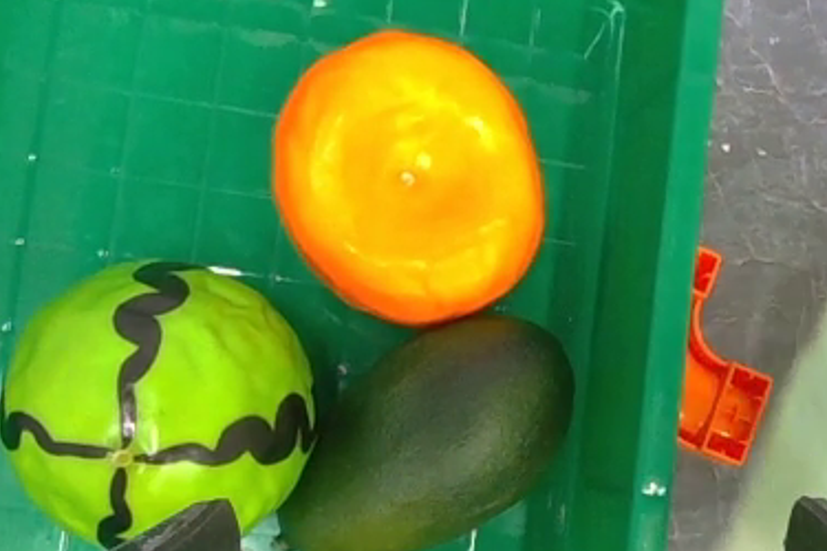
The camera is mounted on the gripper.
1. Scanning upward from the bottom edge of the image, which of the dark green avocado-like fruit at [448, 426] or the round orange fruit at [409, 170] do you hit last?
The round orange fruit.
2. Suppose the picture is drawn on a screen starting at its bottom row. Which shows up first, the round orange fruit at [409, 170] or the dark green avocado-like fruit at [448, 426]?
The dark green avocado-like fruit.
